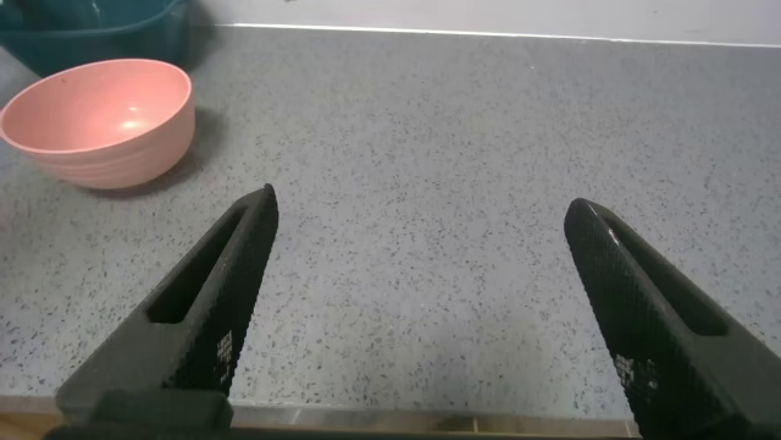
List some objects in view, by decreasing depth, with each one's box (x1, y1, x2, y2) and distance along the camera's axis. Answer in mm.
1. teal plastic container: [0, 0, 189, 77]; 399 mm
2. pink bowl: [0, 60, 195, 188]; 390 mm

